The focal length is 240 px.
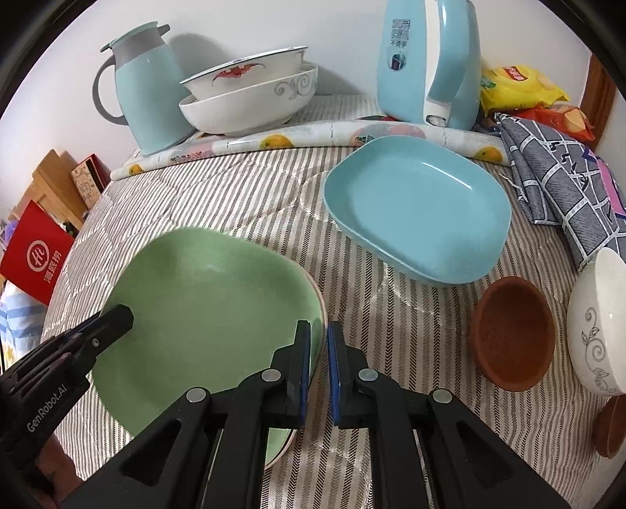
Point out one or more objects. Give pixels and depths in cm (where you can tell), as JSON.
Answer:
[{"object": "blue kettle", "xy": [428, 58]}, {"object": "white patterned bowl", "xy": [598, 320]}, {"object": "blue plate", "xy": [416, 206], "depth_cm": 18.9}, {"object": "rolled fruit-print sheet", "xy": [273, 142], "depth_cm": 23.9}, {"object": "green plate", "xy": [204, 313], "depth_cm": 15.2}, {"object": "small brown bowl", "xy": [612, 426]}]

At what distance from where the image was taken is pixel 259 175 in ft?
0.769

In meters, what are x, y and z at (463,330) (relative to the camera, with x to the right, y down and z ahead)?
(0.097, 0.042, 0.136)

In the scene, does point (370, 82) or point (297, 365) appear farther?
point (370, 82)

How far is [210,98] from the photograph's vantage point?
0.190 meters

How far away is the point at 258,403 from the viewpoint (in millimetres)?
62

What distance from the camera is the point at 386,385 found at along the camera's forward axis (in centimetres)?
7.1

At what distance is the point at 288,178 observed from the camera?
225 mm

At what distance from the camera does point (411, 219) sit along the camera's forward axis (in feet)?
0.602

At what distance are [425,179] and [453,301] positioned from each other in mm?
118

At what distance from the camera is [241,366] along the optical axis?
13.5 cm

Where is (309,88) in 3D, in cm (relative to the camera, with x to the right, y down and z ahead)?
(-1.1, -21.6, 23.2)

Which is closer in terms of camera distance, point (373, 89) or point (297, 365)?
point (297, 365)

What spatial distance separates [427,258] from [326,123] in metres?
0.178

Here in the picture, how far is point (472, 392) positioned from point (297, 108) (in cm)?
32.8

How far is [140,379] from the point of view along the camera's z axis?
0.118 metres

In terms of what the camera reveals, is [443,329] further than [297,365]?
Yes

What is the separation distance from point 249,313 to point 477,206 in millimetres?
204
